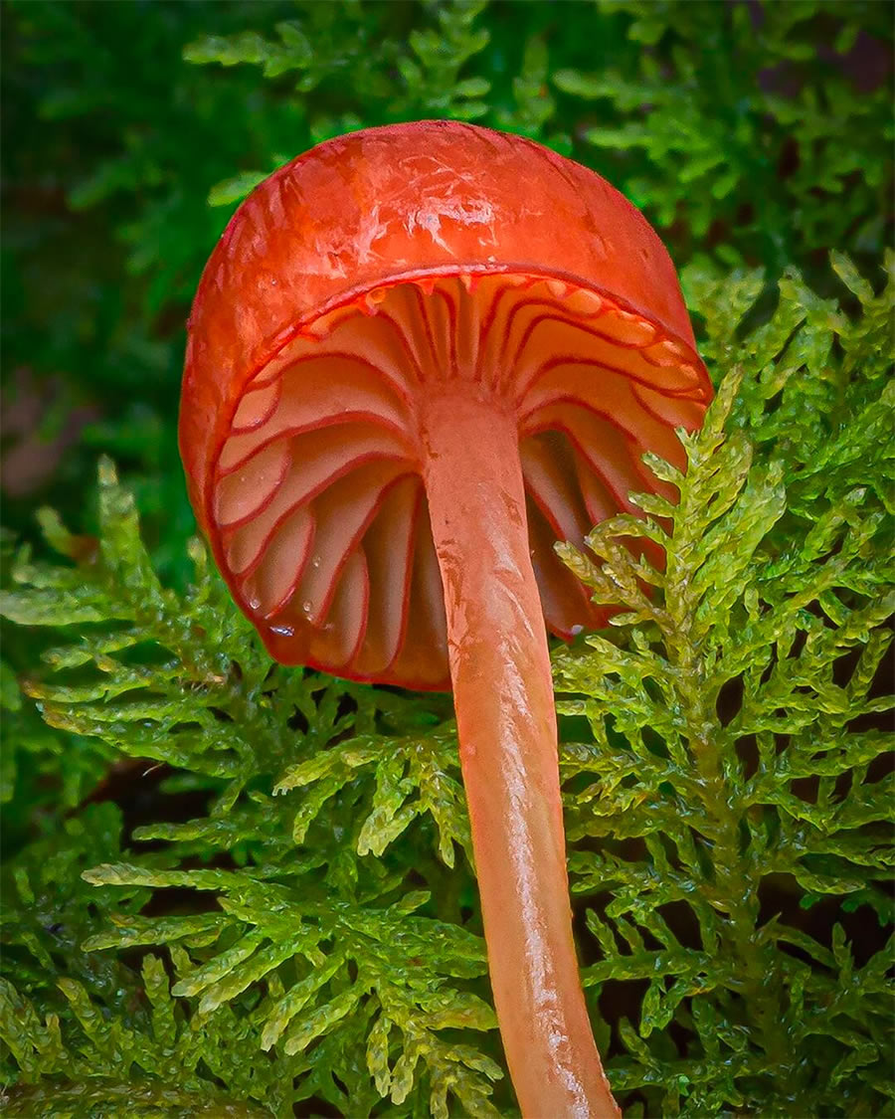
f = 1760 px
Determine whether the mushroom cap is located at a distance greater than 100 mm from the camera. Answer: nope
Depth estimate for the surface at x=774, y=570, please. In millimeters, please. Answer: The surface at x=774, y=570 sits about 59 mm away.
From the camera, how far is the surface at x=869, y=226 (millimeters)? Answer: Roughly 75 mm.
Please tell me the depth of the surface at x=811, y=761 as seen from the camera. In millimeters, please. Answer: I'd say 58 mm.
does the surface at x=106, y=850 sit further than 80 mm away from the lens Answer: nope
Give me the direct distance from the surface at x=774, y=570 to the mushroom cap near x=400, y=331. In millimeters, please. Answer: About 15 mm, straight-line.
